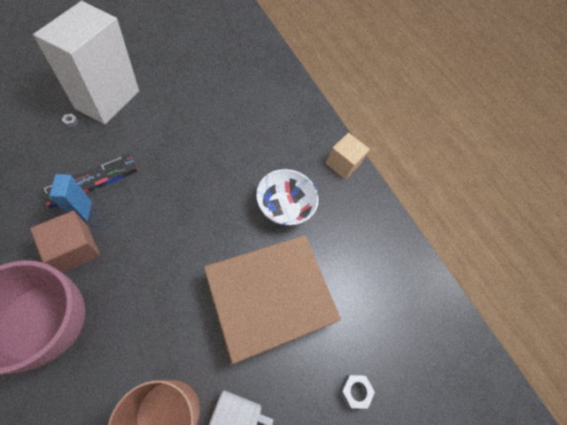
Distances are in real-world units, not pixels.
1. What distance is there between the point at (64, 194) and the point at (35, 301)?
12.5 centimeters
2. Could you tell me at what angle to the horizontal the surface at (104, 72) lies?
90 degrees
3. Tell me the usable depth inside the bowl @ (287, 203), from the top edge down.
3.4 centimeters
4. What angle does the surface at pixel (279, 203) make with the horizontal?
0 degrees
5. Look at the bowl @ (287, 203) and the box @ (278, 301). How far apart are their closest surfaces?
1.9 centimeters
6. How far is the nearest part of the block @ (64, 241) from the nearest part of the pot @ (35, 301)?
0.5 centimeters
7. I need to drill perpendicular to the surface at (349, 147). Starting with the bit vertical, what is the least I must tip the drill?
0 degrees
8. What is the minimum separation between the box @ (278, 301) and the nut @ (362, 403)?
5.9 centimeters
